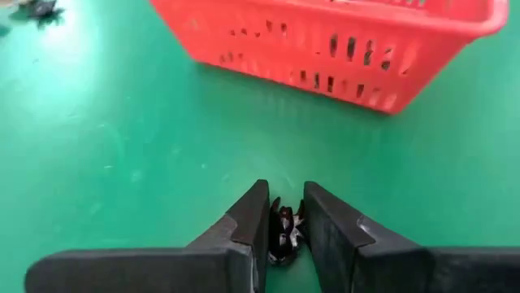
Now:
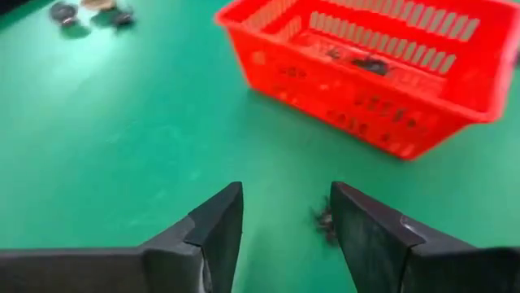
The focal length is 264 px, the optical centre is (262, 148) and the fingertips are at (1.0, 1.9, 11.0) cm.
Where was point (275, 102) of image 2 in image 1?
[226, 74]
